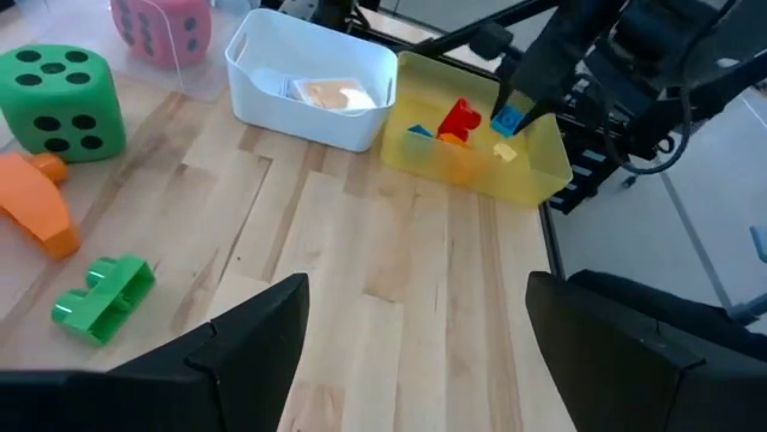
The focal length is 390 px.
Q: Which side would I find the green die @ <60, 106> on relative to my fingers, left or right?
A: left
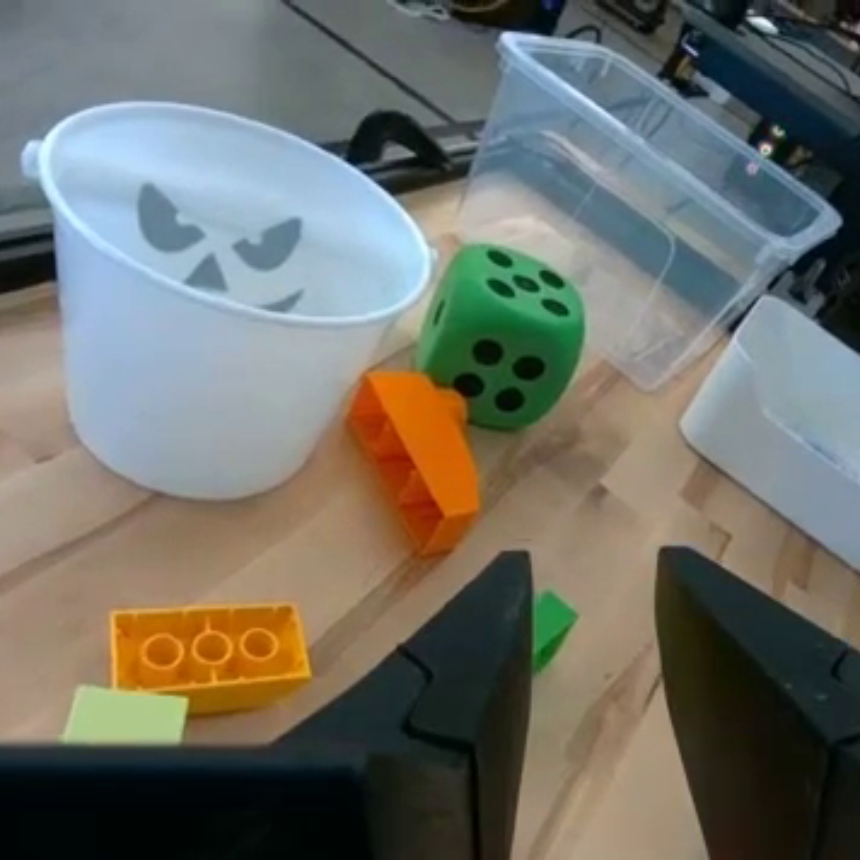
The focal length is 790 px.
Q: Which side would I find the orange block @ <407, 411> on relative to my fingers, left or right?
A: left
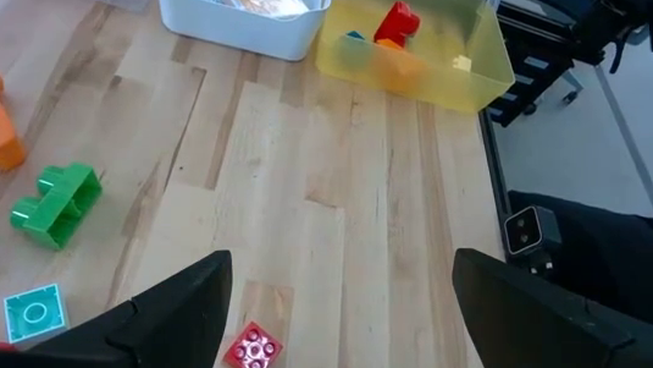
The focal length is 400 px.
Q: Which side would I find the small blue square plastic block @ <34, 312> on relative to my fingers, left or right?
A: left
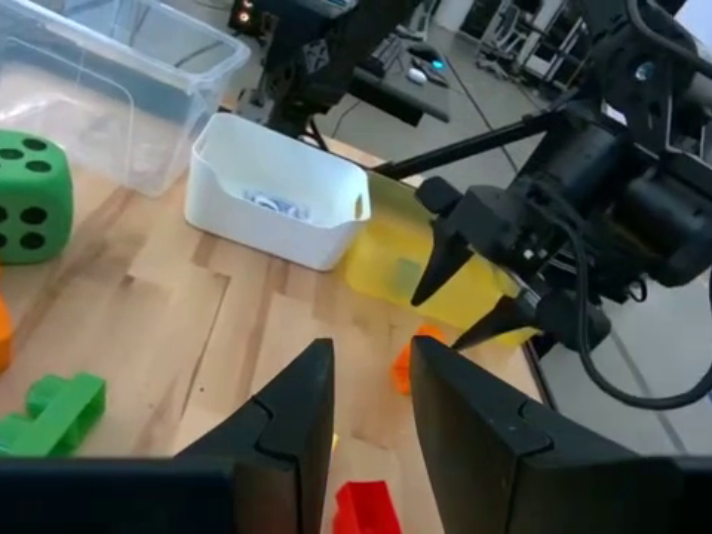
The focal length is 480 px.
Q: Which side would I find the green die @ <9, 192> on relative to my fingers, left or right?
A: left
